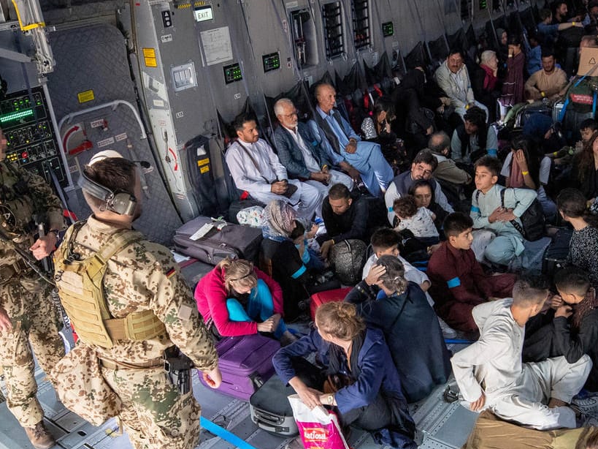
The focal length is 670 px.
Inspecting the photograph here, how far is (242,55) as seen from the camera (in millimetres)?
7502

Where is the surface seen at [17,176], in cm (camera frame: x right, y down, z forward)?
(-168, -28, 406)

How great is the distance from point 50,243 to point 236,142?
3.31m

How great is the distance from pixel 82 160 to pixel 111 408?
11.2 ft

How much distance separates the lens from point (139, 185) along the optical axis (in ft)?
10.4

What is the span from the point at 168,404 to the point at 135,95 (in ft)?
13.9

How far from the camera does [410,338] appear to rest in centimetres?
413

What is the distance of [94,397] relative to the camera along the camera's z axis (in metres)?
3.38

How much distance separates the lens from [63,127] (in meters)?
6.08

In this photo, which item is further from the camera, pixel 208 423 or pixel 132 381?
pixel 208 423

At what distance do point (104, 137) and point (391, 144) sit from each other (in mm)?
3463

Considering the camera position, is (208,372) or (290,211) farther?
(290,211)

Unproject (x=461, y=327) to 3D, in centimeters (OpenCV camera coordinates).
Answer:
(120, 76, 483)

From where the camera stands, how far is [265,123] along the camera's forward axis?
304 inches

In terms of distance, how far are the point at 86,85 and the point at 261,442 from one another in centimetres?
384

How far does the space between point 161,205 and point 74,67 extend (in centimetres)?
156

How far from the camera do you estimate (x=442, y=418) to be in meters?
4.22

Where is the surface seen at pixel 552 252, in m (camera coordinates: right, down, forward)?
(1.94, 0.22, 5.05)

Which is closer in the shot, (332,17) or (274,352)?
(274,352)

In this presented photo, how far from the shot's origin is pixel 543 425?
364 centimetres

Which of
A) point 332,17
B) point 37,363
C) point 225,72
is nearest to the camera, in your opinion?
point 37,363

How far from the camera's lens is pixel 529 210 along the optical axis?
5.49 m

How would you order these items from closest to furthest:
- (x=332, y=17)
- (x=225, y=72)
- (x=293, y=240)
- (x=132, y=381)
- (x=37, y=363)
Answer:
(x=132, y=381)
(x=37, y=363)
(x=293, y=240)
(x=225, y=72)
(x=332, y=17)
